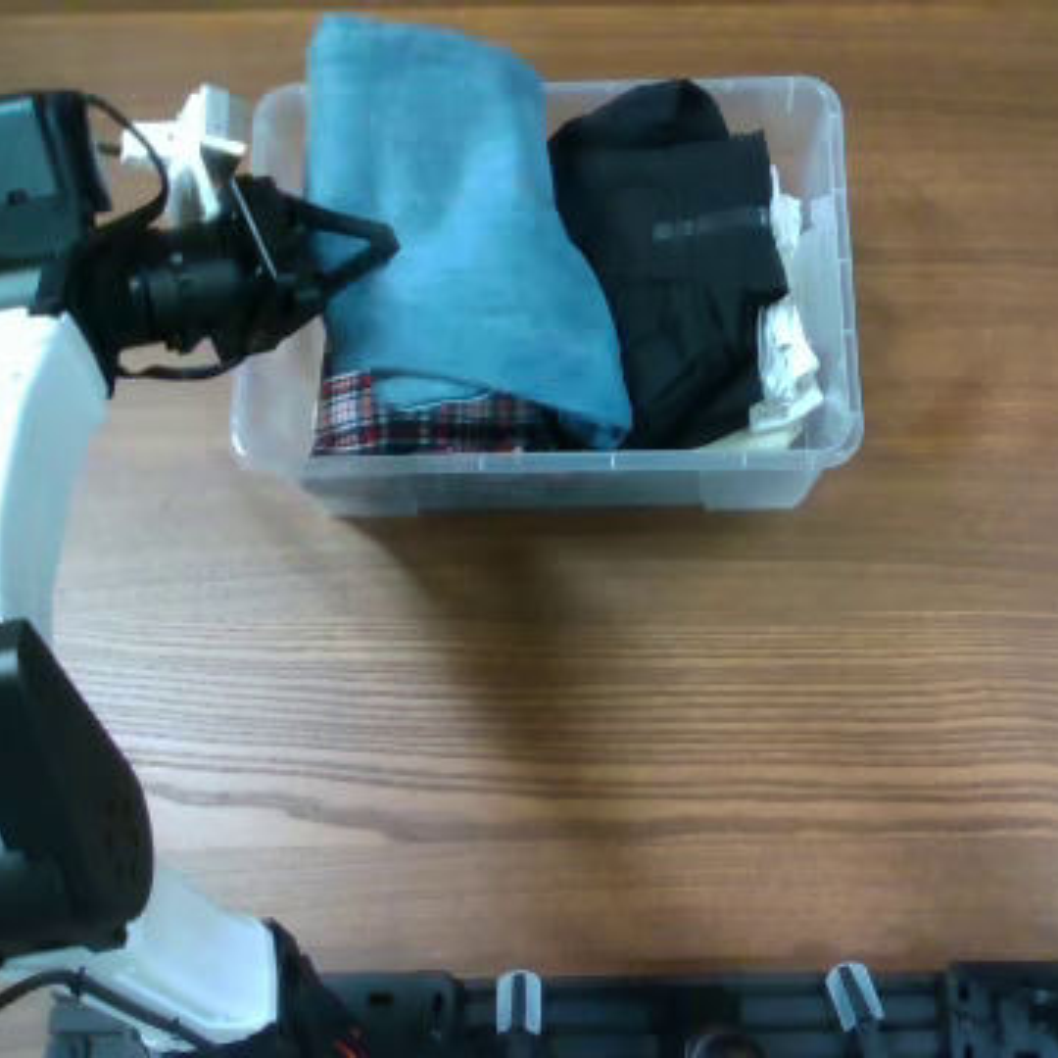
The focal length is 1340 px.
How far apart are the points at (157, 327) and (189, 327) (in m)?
0.019
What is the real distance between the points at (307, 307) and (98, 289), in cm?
14.6
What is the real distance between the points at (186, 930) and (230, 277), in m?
0.326
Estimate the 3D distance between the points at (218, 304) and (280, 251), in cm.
4.5
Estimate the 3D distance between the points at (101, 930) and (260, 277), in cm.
35.3
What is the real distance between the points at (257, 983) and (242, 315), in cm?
34.3
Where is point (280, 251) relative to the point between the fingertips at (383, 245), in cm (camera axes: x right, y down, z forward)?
-4.1, 1.8, -6.9
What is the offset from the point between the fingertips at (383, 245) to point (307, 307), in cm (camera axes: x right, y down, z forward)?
-2.8, 4.7, -6.4
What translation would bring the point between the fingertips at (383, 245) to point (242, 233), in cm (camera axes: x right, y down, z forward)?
-5.6, 1.3, -8.9
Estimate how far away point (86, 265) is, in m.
0.597
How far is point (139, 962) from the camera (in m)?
0.540
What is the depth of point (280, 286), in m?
0.687
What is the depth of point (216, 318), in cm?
70.5
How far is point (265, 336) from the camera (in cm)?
74.3
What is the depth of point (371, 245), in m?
0.772
